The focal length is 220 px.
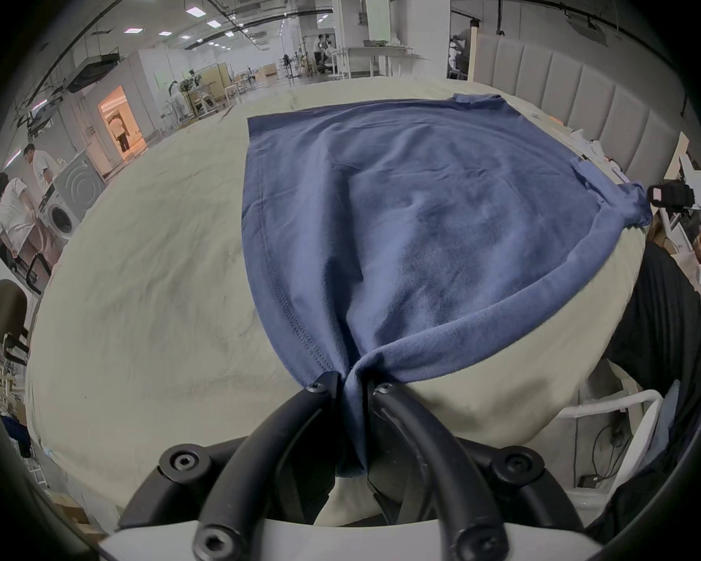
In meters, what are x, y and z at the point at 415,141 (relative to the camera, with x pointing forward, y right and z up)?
(0.235, 0.082, 0.176)

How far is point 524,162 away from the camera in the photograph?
20.0 cm

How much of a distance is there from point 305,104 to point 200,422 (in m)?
0.591

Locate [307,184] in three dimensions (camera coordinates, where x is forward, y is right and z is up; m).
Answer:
(0.186, -0.039, 0.087)

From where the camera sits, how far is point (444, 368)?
101mm

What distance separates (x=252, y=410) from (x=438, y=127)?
39.2 cm

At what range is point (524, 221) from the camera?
0.464 ft

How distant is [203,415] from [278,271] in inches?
4.01

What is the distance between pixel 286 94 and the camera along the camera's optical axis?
1.809 ft

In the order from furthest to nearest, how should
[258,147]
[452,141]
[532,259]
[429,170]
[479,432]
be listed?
[258,147] → [452,141] → [429,170] → [532,259] → [479,432]

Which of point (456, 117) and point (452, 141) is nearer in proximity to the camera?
point (452, 141)

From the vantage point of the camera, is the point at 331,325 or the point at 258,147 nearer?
the point at 331,325

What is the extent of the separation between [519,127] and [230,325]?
57.2cm

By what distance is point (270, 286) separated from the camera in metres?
0.132

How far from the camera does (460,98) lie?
345 millimetres

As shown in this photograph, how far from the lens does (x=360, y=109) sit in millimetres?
324

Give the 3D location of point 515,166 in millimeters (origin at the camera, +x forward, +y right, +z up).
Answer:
(190, 196, 135)

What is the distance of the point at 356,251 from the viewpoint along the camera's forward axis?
0.141m

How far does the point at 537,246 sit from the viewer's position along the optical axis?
0.128 meters

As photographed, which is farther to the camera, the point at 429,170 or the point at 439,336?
the point at 429,170

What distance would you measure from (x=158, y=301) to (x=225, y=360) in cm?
8.6

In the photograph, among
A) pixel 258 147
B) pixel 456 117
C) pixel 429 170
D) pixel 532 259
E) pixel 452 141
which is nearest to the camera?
pixel 532 259

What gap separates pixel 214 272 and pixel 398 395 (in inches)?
5.83
